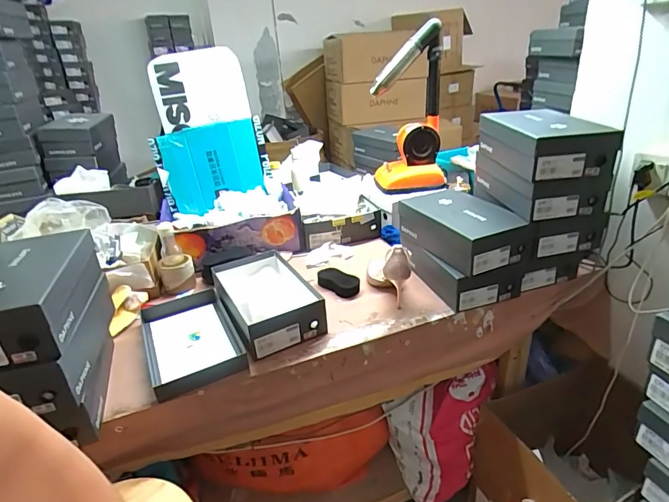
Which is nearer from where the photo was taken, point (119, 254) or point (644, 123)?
point (644, 123)

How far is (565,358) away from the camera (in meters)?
1.30

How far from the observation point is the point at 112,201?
1.31m

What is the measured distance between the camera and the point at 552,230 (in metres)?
0.97

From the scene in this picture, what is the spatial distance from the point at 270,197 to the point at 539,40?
1.36 metres

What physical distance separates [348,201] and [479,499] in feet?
3.18

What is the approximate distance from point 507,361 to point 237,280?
749 millimetres

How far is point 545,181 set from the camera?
89.9cm

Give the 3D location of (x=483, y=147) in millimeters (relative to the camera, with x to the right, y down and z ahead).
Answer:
(390, -271, 1117)

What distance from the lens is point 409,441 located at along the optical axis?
1119 mm

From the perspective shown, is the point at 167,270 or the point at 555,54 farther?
the point at 555,54

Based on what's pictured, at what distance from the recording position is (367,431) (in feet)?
3.65

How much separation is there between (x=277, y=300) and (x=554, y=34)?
1522 mm

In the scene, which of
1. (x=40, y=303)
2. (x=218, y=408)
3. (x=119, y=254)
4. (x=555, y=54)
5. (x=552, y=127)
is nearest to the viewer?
(x=40, y=303)

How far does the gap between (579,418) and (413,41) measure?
1.24m

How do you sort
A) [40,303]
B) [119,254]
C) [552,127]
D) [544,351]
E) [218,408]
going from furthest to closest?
[544,351]
[119,254]
[552,127]
[218,408]
[40,303]

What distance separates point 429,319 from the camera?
979 millimetres

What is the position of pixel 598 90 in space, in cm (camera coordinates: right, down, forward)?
(70.2, -42.7, 113.7)

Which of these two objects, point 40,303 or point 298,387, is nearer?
point 40,303

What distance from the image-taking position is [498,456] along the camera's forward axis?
1071mm

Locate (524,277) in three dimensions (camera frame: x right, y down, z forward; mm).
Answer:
(464, 64, 1042)

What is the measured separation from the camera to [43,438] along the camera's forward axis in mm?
337

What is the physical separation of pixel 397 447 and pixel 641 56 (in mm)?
1144
